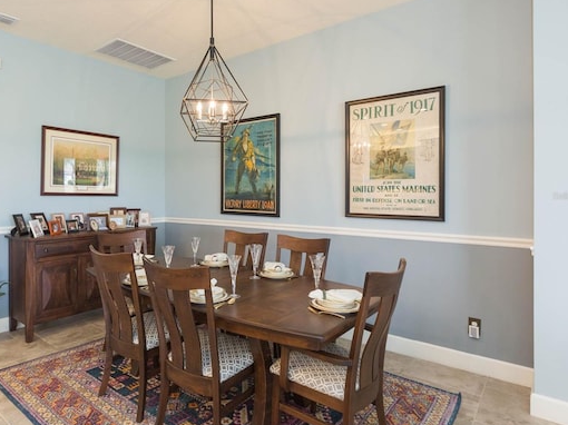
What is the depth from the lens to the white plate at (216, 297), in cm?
198.2
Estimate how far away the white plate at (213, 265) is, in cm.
286.7
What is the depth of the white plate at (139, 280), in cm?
234.6
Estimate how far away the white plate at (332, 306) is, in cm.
182.4
